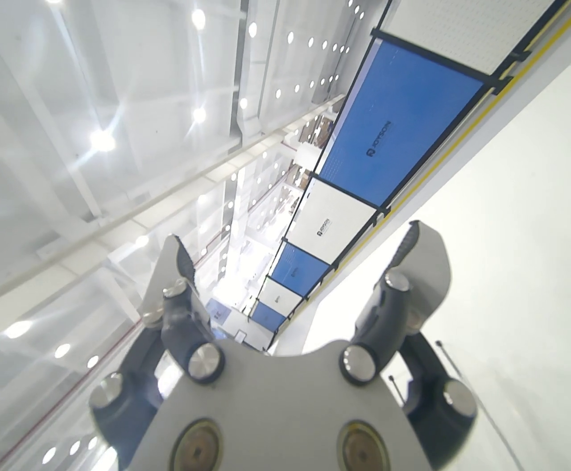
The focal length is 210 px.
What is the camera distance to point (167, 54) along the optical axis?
380.5cm

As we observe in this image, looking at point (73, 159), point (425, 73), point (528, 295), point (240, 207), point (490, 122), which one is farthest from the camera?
point (240, 207)

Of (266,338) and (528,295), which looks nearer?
(528,295)

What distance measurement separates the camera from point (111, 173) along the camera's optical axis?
497.8cm

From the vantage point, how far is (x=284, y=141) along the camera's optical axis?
9335 mm

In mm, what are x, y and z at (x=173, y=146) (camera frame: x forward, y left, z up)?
(5518, 3204, 2158)

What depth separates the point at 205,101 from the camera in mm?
5112

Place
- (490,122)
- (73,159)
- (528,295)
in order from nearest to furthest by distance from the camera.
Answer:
1. (528,295)
2. (490,122)
3. (73,159)

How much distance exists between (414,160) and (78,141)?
579.1 cm

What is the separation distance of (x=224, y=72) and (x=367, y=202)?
5.01 meters

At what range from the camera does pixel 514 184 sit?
27.1 cm

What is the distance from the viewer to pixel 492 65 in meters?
1.32

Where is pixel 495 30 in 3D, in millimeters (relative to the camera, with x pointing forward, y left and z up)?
(1214, -1248, 1178)

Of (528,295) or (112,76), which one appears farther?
(112,76)

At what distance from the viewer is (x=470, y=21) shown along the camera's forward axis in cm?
123.0

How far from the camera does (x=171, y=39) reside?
3.67 meters

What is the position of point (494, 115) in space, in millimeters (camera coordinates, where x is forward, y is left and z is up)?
(1395, -1418, 751)

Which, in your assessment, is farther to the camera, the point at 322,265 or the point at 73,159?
the point at 73,159

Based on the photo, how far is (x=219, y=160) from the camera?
7624mm

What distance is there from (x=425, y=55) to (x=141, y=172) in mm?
6517

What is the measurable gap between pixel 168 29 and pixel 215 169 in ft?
13.46

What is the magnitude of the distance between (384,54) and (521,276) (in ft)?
7.28

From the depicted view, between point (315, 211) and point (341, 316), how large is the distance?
89.07 inches
